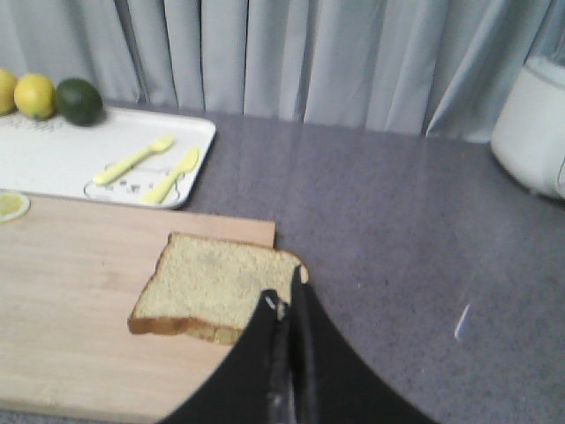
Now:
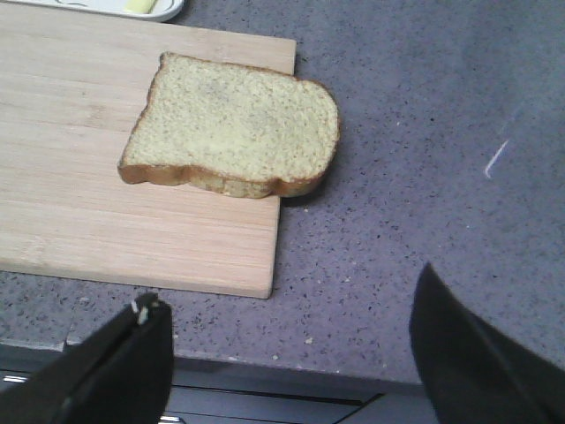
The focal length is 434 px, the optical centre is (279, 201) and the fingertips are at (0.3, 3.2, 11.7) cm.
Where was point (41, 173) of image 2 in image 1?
[61, 326]
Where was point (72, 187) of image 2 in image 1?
[86, 338]
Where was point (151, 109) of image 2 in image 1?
[159, 273]
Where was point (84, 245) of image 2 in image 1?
[92, 386]
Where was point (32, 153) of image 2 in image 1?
[55, 310]
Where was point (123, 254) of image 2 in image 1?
[125, 394]
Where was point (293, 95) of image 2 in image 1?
[273, 262]
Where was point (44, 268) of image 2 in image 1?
[54, 408]
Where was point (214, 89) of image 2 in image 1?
[210, 258]
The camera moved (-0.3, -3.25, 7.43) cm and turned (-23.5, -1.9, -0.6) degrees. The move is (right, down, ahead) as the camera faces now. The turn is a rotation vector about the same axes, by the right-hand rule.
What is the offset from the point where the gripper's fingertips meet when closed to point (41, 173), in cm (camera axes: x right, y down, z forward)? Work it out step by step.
Match in image 1: (61, 326)
Lens distortion: small
Corrected for the turn = (61, 326) rotated by (23.5, 1.9, 0.6) degrees = (85, 142)
Disparity in x = 85 - 41 = 44 px
Pixels from centre = 85 - 279 = -194 px
Depth = (focal length · move right - pixels from centre · move ahead) / disparity = (434 · (-0.3) - (-194) · 7.43) / 44 = (-130.2 - (-1441.42)) / 44 = 1311.22 / 44 = 29.8 cm
Right of the camera = (x - centre x) · depth / focal length = (41 - 279) · 29.8 / 434 = -16.3 cm
Down from the camera = (y - centre y) · depth / focal length = (173 - 201) · 29.8 / 434 = -1.9 cm
From the fingertips = (right, down, depth) - fingertips = (-16.3, -1.9, 29.8) - (0.3, 3.2, 11.7) = (-16.6, -5.1, 18.1) cm
Would closing now pinch that exact spot? no
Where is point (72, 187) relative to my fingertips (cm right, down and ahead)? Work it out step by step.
Match in image 1: (86, 338)
Lens distortion: small
Corrected for the turn = (86, 338) rotated by (23.5, 1.9, 0.6) degrees = (110, 153)
Disparity in x = 110 - 72 = 38 px
Pixels from centre = 110 - 279 = -169 px
Depth = (focal length · move right - pixels from centre · move ahead) / disparity = (434 · (-0.3) - (-169) · 7.43) / 38 = (-130.2 - (-1255.67)) / 38 = 1125.47 / 38 = 29.6 cm
Right of the camera ≈ -14.0 cm
Down from the camera ≈ -1.0 cm
From the fingertips = (right, down, depth) - fingertips = (-14.0, -1.0, 29.6) - (0.3, 3.2, 11.7) = (-14.3, -4.2, 17.9) cm
Would closing now pinch that exact spot? no
